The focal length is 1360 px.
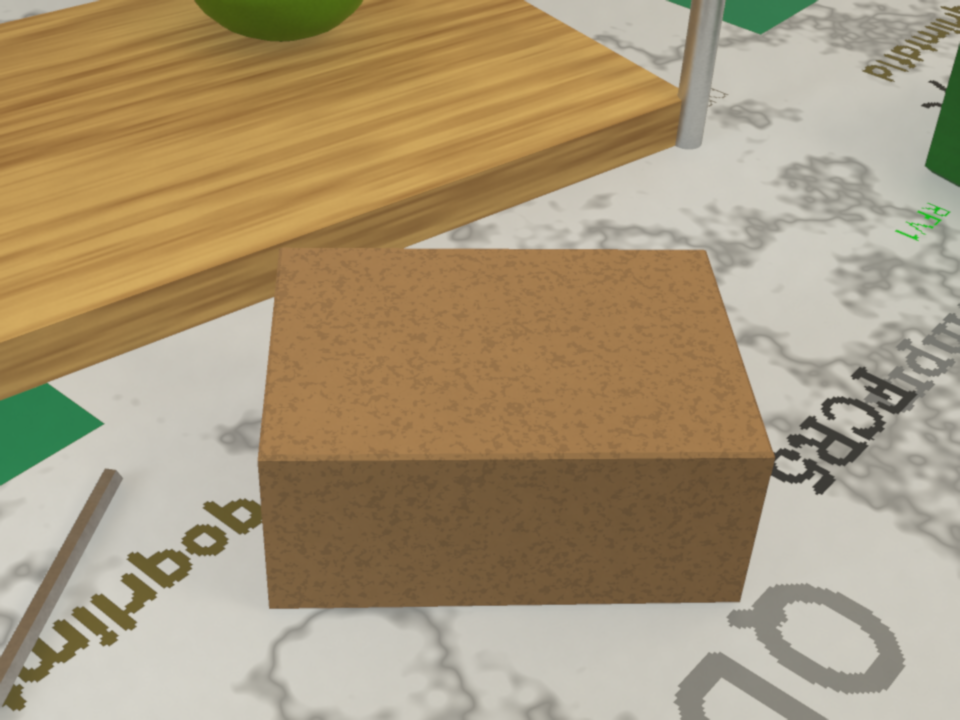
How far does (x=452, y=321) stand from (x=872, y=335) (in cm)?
13.0

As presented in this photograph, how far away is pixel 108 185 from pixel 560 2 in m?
0.212

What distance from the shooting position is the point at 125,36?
43.4cm

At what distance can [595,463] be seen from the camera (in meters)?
0.251

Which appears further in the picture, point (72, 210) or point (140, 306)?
point (72, 210)

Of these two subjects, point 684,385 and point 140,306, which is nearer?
point 684,385

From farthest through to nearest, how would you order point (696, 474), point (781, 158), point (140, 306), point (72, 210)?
1. point (781, 158)
2. point (72, 210)
3. point (140, 306)
4. point (696, 474)

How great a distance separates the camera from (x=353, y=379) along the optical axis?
26.4cm

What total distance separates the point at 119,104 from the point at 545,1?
0.179m

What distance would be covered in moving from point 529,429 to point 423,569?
0.036 metres

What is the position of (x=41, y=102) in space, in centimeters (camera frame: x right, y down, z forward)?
(-12.8, -7.5, 39.8)

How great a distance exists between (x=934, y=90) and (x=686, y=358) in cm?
24.0

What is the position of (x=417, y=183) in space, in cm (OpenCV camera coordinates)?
(-1.7, -4.8, 37.1)

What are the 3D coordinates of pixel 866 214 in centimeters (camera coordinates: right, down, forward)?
(11.3, -4.3, 39.9)

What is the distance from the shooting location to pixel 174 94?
15.94 inches

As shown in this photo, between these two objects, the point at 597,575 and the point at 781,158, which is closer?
the point at 597,575

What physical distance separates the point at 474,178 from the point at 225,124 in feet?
0.247

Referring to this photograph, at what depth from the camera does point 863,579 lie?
28.5 centimetres

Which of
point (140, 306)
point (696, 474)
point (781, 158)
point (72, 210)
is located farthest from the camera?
point (781, 158)

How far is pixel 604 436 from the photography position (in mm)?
254

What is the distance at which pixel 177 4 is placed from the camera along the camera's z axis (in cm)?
45.4

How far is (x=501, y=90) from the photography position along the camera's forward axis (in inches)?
16.38

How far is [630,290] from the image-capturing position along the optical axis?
0.956 feet
